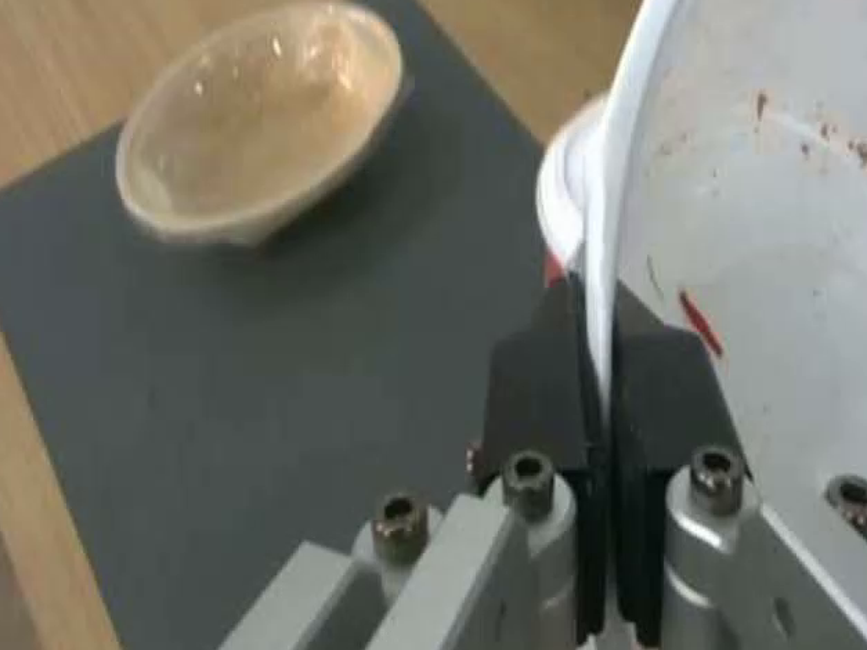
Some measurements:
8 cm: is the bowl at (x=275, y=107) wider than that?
Yes.
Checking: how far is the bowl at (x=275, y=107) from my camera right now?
54.6 cm.
